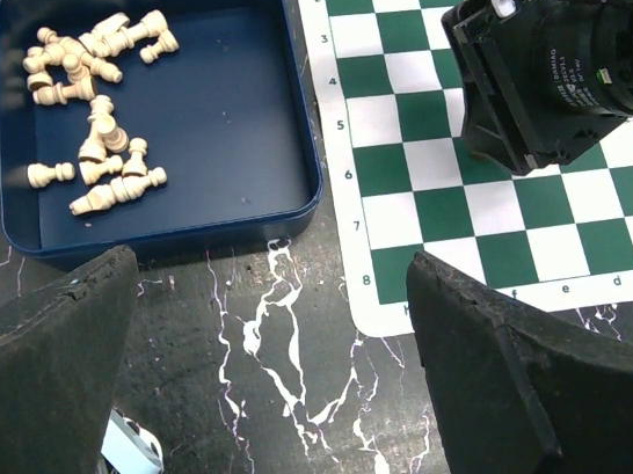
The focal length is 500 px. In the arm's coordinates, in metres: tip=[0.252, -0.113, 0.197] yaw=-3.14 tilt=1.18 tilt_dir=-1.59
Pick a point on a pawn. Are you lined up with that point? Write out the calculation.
Pawn: at (166, 45)
Going straight down, the gripper lands at: (259, 312)
Error right in the image ≈ -0.071 m
Error up in the image ≈ 0.186 m
Image right, in the arm's axes = (cos(yaw), sin(yaw)) = (cos(-3.14), sin(-3.14)) = (-1.000, -0.002)
Image up, in the arm's axes = (-sin(yaw), cos(yaw)) = (0.002, -1.000)
Move = error right × image right + error up × image up = -0.071 × (-1.000, -0.002) + 0.186 × (0.002, -1.000) = (0.071, -0.186) m
Target = tip + move = (0.252, -0.113) + (0.071, -0.186) = (0.323, -0.299) m
Distance to move = √(0.071² + (-0.186)²) = 0.199 m
Lined up (within 0.02 m)? 0.199 ≥ 0.02, so no
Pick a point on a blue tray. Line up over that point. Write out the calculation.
Blue tray: at (213, 106)
Going straight down, the gripper lands at: (259, 312)
Error right in the image ≈ -0.036 m
Error up in the image ≈ 0.145 m
Image right, in the arm's axes = (cos(yaw), sin(yaw)) = (cos(-3.14), sin(-3.14)) = (-1.000, -0.002)
Image up, in the arm's axes = (-sin(yaw), cos(yaw)) = (0.002, -1.000)
Move = error right × image right + error up × image up = -0.036 × (-1.000, -0.002) + 0.145 × (0.002, -1.000) = (0.036, -0.145) m
Target = tip + move = (0.252, -0.113) + (0.036, -0.145) = (0.288, -0.258) m
Distance to move = √(0.036² + (-0.145)²) = 0.149 m
Already lined up (within 0.02 m)? 0.149 ≥ 0.02, so no
